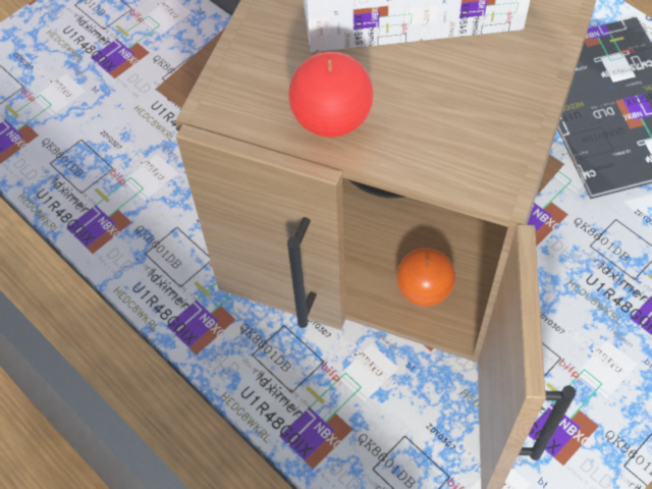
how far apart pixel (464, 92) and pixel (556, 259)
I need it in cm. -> ~32cm
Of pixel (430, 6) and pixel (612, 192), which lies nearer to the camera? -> Pixel (430, 6) is nearer.
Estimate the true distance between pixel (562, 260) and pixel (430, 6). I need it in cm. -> It comes to 38cm.
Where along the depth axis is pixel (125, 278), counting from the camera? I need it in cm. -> Somewhere near 108cm.
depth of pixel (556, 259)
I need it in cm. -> Roughly 108cm from the viewpoint.
